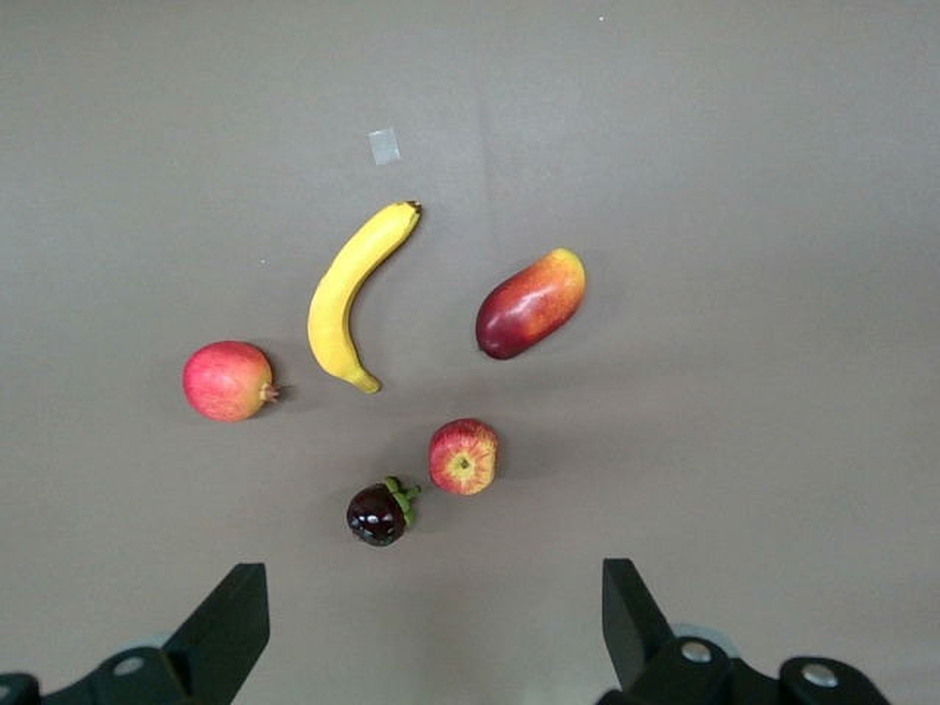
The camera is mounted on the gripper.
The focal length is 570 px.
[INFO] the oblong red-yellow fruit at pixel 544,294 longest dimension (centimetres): 11.6
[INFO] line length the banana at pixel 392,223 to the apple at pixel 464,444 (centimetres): 21.2
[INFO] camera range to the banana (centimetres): 51.7
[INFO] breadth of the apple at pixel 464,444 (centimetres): 6.2
